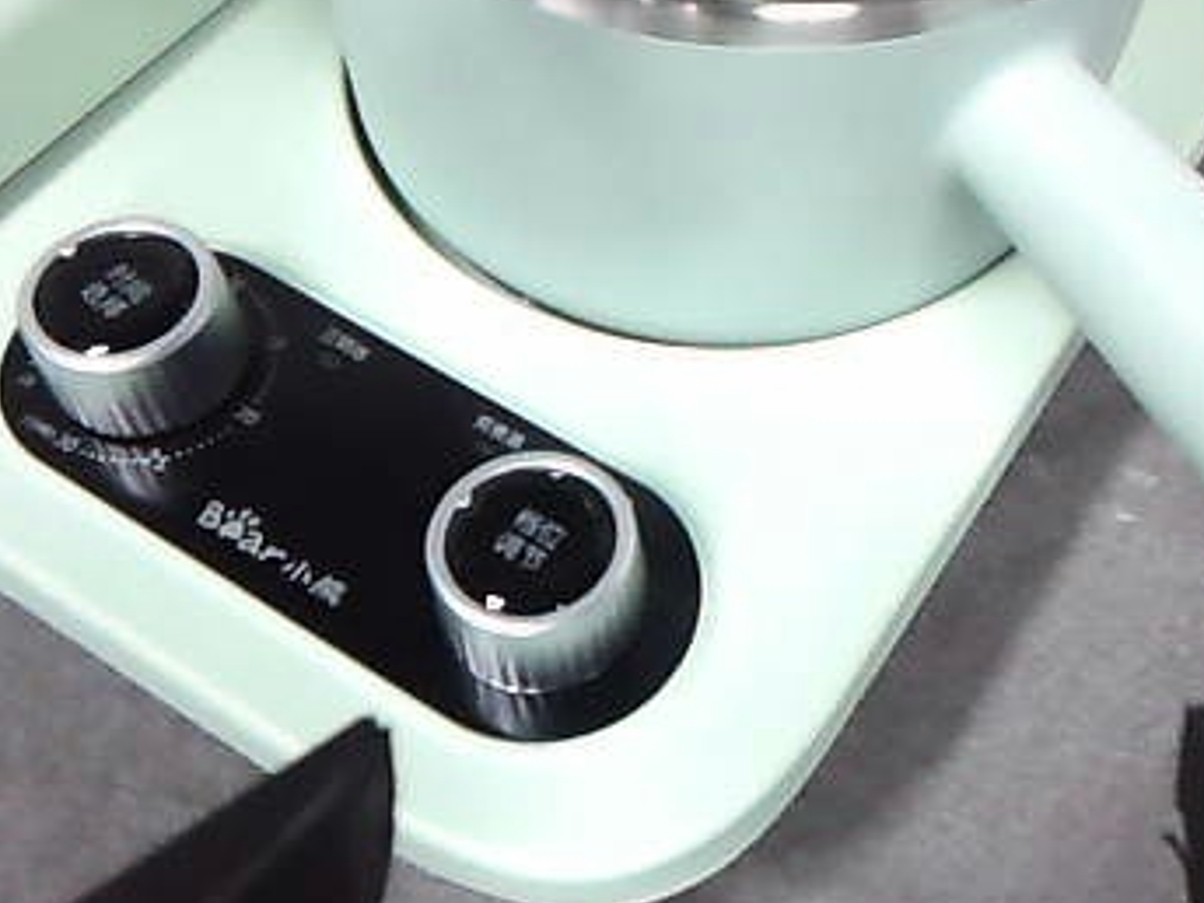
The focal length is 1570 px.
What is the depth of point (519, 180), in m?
0.265
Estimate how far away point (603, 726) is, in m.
0.246
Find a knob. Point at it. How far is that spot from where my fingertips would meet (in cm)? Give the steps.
Where the fingertips would meet: pixel (793, 765), depth: about 12.3 cm
Knob: pixel (134, 330), depth: about 26.1 cm
Ahead = object depth - fingertip depth = 26.1 - 12.3 = 13.8 cm
Right of the fingertips: about -10.7 cm
Down from the fingertips: about -3.9 cm
Total distance = sqrt(ahead^2 + right^2 + down^2) = sqrt(13.8^2 + (-10.7)^2 + (-3.9)^2) = 17.9 cm
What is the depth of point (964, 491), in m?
0.275
